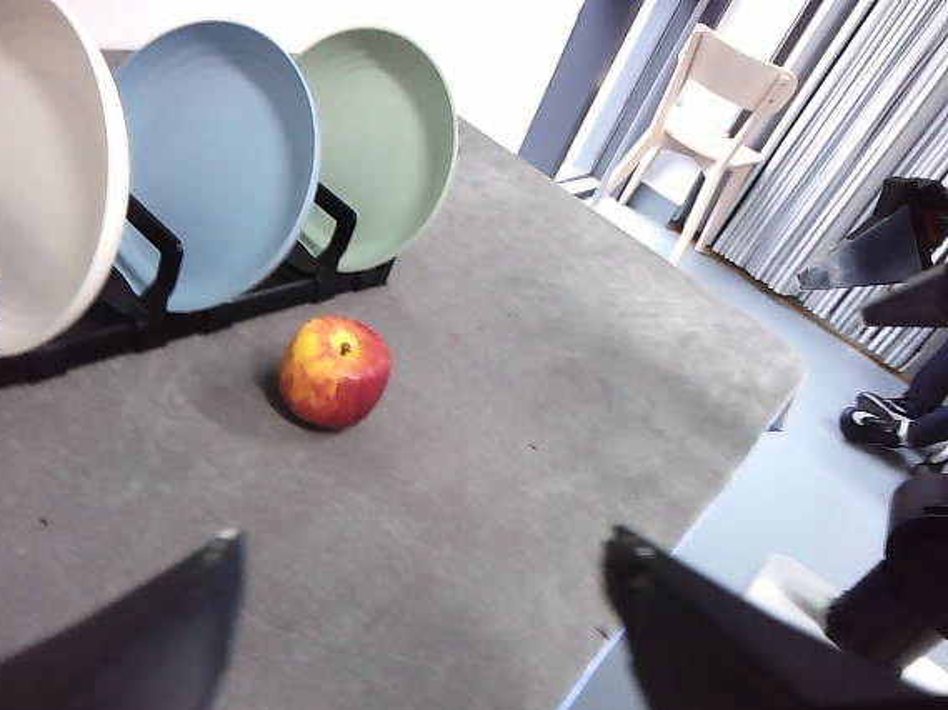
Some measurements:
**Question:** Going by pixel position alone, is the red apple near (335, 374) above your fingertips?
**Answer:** yes

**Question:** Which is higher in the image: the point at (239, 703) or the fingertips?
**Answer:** the fingertips

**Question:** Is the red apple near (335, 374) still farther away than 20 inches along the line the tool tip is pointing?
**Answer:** no

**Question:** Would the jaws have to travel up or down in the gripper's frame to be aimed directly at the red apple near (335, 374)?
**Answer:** down

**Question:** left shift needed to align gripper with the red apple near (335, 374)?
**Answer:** yes

